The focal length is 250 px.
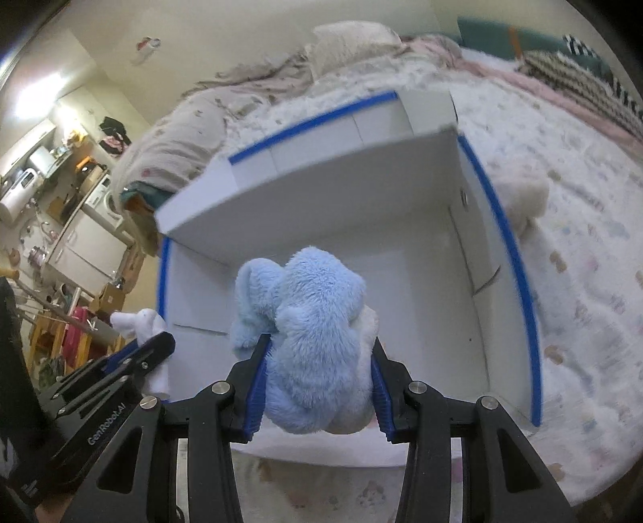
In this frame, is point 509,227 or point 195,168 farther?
point 195,168

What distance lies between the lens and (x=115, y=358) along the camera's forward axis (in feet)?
0.429

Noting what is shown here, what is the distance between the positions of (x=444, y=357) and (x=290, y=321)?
19.7 centimetres

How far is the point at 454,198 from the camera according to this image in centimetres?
23.0

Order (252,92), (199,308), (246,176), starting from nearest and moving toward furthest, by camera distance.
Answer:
(199,308) → (246,176) → (252,92)

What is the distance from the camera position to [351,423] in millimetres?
90

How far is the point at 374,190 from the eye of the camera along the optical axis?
9.03 inches

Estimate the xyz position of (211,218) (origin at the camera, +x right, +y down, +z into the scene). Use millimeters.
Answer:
(-118, -66, 246)

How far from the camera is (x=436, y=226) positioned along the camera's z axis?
10.11 inches

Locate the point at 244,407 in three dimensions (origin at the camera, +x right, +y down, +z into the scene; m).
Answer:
(-0.025, 0.042, 0.070)

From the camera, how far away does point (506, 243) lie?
12.5 cm

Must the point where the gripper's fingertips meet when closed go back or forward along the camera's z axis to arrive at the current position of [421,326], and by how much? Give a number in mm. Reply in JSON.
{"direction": "forward", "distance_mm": 110}

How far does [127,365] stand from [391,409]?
15.0cm

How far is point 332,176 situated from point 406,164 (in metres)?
0.068

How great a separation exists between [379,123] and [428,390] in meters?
0.404

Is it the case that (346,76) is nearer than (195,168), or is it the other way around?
(195,168)

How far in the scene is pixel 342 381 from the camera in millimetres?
88

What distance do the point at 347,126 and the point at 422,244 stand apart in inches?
9.84

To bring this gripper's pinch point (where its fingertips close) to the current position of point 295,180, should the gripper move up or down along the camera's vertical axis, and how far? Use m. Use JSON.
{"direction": "up", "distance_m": 0.125}

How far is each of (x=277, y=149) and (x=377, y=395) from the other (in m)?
0.433

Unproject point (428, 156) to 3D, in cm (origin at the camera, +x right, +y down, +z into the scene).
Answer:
(9.5, -10.7, 18.3)

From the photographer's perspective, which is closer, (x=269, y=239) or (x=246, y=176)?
(x=269, y=239)

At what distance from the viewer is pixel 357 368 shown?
3.68 inches

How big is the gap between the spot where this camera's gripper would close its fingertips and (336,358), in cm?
4.1

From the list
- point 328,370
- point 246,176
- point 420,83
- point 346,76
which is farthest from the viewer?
point 346,76

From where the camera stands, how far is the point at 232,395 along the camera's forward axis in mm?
73

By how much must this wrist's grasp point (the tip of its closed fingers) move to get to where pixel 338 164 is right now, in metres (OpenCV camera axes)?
(0.015, -0.134, 0.065)
